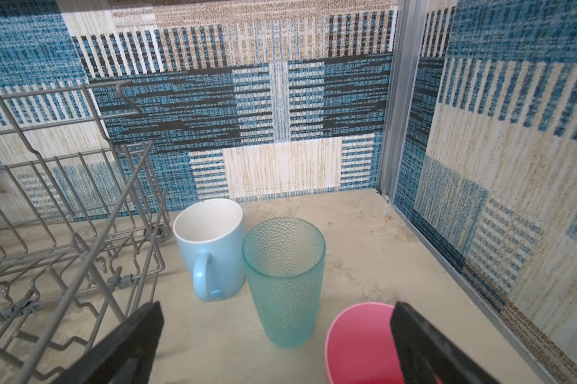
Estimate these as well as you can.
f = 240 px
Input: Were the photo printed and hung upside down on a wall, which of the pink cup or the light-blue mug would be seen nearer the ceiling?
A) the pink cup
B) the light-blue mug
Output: A)
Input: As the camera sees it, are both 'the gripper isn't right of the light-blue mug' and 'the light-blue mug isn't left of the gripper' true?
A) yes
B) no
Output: B)
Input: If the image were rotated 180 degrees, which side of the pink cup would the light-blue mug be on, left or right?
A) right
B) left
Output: A)
